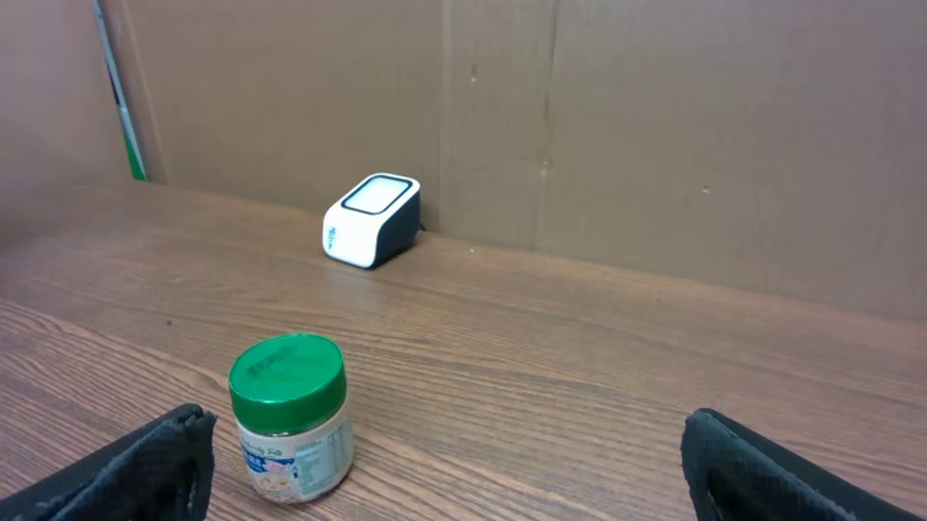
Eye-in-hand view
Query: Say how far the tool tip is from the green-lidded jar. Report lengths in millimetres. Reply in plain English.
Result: Looks like 198 mm.
